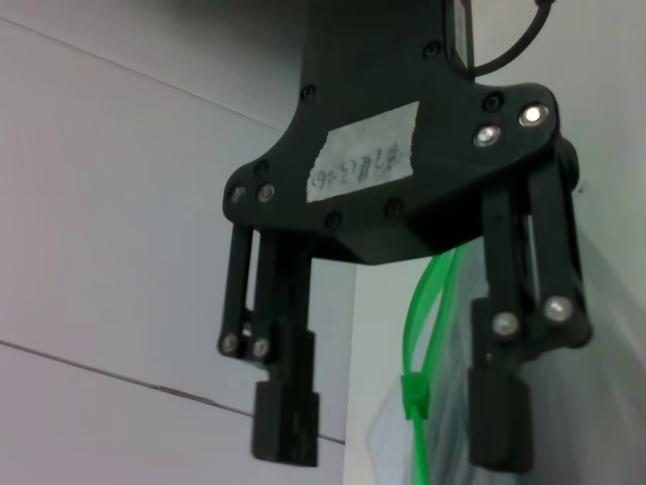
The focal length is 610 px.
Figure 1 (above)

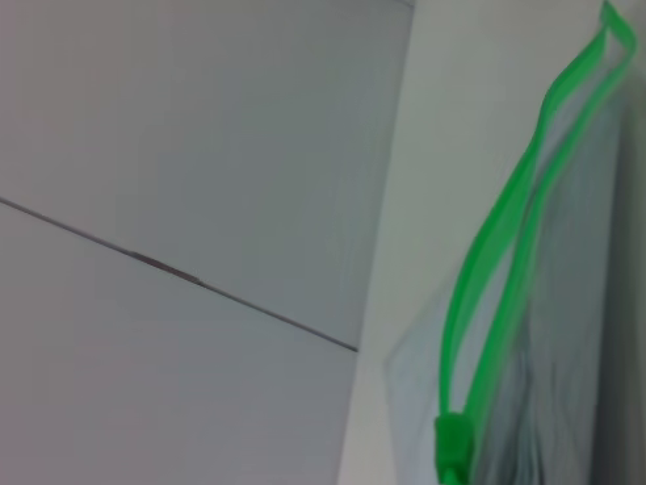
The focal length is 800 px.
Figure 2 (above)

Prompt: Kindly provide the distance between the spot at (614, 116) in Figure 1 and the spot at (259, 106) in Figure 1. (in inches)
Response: approx 21.4 inches

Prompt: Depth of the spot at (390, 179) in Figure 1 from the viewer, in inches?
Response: It's about 5.6 inches away.

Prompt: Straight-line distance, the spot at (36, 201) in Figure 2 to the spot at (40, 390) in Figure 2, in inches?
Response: About 4.9 inches apart.

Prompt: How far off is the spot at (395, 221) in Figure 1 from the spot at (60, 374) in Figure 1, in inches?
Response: About 17.0 inches, straight-line.

